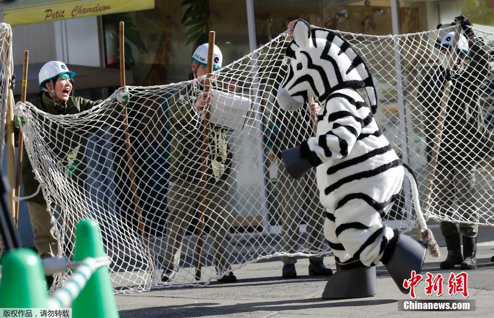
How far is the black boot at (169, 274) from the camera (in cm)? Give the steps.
Endpoints: (161, 275), (175, 275)
Actual span ≈ 12.0 cm
Span in the image = 175 - 161 = 14 px
Focal length ≈ 1310 px
Distance from the camera = focal length × actual span / span in the image = 1310 × 12.0 / 14 = 1122.9 cm
